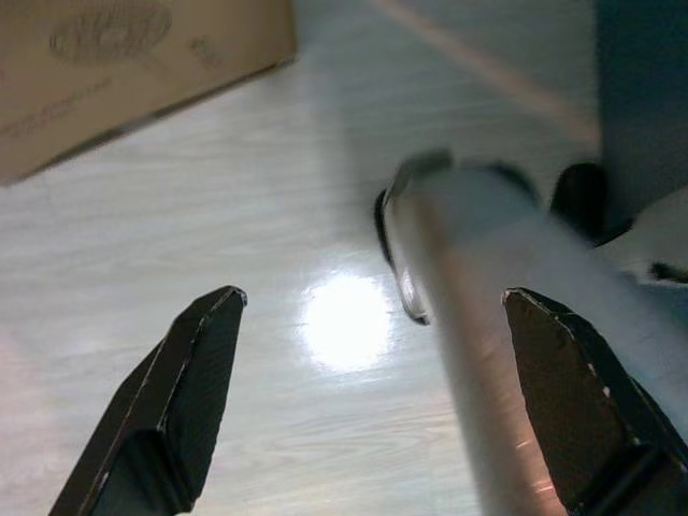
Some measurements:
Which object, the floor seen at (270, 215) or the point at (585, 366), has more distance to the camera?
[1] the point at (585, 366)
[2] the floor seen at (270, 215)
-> 2
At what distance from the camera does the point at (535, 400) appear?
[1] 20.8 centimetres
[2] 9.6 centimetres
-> 2
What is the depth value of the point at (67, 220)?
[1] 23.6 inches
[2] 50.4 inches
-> 1
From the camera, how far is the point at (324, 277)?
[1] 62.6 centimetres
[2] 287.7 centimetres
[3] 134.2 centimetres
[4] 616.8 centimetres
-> 1
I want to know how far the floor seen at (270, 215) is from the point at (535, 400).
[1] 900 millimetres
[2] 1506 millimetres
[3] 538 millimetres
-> 3
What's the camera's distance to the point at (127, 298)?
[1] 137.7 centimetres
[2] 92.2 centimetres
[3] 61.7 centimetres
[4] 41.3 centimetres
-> 3
